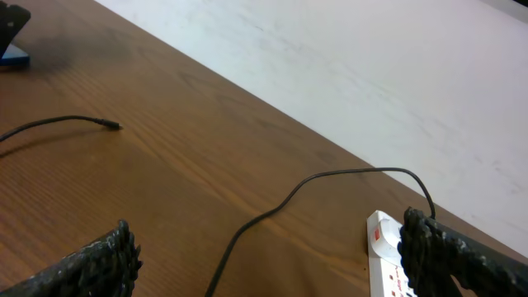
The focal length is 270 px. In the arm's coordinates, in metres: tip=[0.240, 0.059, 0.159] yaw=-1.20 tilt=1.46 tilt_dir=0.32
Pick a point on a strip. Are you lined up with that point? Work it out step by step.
Strip: pixel (386, 252)
Going straight down, the gripper lands: below the image
Error right in the image ≈ 0.228 m
Error up in the image ≈ 0.153 m
Image right, in the arm's axes = (cos(yaw), sin(yaw)) = (cos(-1.20), sin(-1.20)) = (0.362, -0.932)
Image up, in the arm's axes = (-sin(yaw), cos(yaw)) = (0.932, 0.362)
Move = error right * image right + error up * image up = 0.228 * (0.362, -0.932) + 0.153 * (0.932, 0.362) = (0.225, -0.157) m
Goal = tip + move = (0.240, 0.059) + (0.225, -0.157) = (0.465, -0.098) m
Distance to move = sqrt(0.225^2 + (-0.157)^2) = 0.274 m
Lined up (within 0.02 m)? 0.274 >= 0.02, so no
